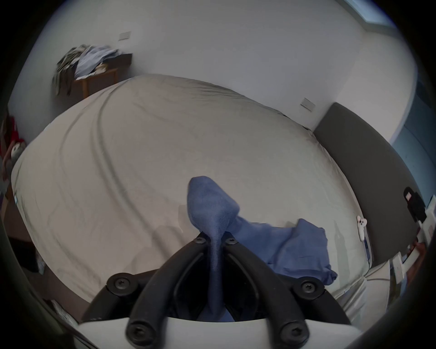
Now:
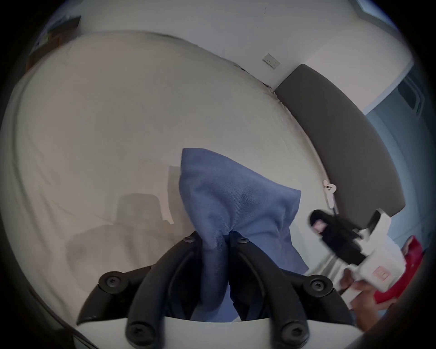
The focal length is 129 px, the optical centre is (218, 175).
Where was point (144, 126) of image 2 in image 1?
[240, 185]
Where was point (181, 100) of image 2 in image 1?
[255, 164]
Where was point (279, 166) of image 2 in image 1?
[320, 210]
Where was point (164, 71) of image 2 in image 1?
[236, 135]
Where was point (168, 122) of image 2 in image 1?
[252, 183]
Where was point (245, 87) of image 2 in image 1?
[291, 139]
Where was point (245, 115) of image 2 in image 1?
[295, 170]
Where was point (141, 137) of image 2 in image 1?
[240, 194]
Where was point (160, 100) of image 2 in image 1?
[244, 165]
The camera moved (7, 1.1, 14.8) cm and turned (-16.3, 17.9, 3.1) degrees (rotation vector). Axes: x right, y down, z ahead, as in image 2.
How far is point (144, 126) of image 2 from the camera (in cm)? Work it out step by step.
Match in image 1: (240, 185)
Lens distortion: too large to triangulate
Estimated depth ≈ 17.5 cm
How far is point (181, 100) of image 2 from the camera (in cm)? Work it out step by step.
Match in image 1: (255, 164)
Lens distortion: too large to triangulate
Estimated depth ≈ 24.9 cm
